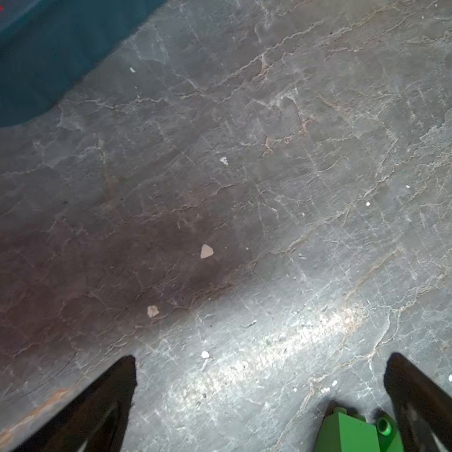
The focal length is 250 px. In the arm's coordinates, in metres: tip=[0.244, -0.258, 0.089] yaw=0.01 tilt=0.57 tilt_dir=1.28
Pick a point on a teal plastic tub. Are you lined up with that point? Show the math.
Teal plastic tub: at (3, 76)
Spot straight below the gripper: (235, 313)
Offset right in the image ≈ -0.108 m
Offset up in the image ≈ 0.112 m
Image right, in the arm's axes = (cos(yaw), sin(yaw)) = (cos(0.01), sin(0.01)) = (1.000, 0.010)
Image up, in the arm's axes = (-sin(yaw), cos(yaw)) = (-0.010, 1.000)
Move = offset right × image right + offset up × image up = -0.108 × (1.000, 0.010) + 0.112 × (-0.010, 1.000) = (-0.109, 0.111) m
Target = tip + move = (0.244, -0.258) + (-0.109, 0.111) = (0.135, -0.147) m
Distance to move = √((-0.109)² + 0.111²) = 0.156 m
Lined up (within 0.02 m)? 0.156 ≥ 0.02, so no
